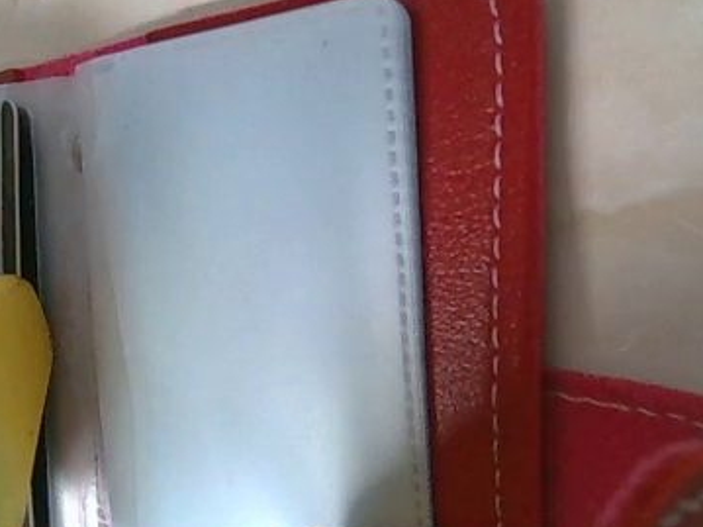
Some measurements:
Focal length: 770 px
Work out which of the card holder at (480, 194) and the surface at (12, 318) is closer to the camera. card holder at (480, 194)
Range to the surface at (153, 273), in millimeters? 111
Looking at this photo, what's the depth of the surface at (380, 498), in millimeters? 90
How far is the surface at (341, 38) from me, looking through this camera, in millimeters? 87
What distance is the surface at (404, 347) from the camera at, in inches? 3
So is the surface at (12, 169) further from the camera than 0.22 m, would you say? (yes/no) No.
